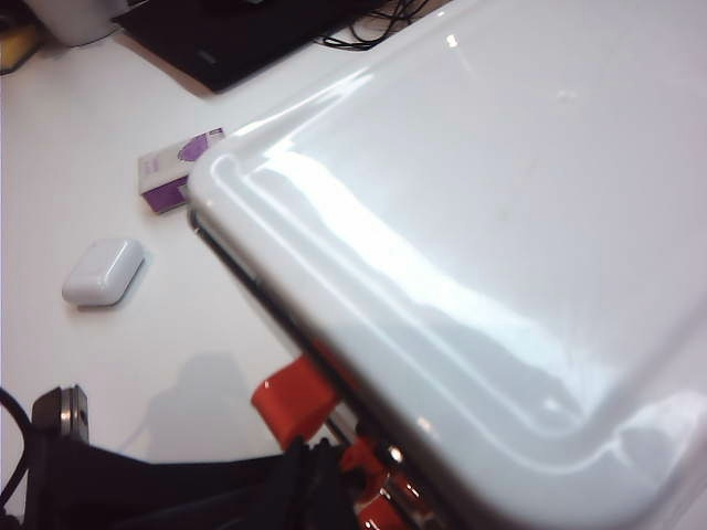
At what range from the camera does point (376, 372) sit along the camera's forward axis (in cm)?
8.4

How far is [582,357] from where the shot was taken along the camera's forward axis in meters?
0.078

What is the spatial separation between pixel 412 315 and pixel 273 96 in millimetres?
469

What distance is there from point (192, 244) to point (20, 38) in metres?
0.666

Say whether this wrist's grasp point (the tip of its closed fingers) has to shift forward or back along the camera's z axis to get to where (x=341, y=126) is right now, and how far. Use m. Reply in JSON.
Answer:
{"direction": "forward", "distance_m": 0.041}

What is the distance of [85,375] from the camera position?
312mm

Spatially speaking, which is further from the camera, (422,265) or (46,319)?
(46,319)

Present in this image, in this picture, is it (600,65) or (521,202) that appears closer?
(521,202)

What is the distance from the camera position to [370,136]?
130mm

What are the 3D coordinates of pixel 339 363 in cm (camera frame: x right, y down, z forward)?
(-0.4, 1.9, 9.3)

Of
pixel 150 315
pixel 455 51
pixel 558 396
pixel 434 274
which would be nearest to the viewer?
pixel 558 396

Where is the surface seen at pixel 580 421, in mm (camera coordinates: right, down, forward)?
(31, 22, 72)

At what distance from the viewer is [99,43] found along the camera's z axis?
29.69 inches

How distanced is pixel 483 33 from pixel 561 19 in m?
0.023

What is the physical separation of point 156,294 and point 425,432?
1.022ft

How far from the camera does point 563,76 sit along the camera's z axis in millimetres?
130

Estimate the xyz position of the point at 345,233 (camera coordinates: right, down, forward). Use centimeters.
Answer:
(-0.3, -0.6, 10.8)

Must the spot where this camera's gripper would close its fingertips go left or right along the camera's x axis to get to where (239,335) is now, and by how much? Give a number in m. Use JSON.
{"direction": "left", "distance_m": 0.065}

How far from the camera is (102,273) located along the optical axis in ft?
1.129

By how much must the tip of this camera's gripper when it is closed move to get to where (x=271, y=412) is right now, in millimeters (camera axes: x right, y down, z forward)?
(-12, -2, 23)

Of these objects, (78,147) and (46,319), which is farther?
(78,147)

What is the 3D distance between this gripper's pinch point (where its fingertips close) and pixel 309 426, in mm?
23

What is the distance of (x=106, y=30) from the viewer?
2.528ft

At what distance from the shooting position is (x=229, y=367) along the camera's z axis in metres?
0.292

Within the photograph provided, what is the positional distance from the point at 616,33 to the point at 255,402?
137 millimetres

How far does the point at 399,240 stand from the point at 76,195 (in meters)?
0.453

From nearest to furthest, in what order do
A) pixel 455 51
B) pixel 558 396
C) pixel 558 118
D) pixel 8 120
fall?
1. pixel 558 396
2. pixel 558 118
3. pixel 455 51
4. pixel 8 120
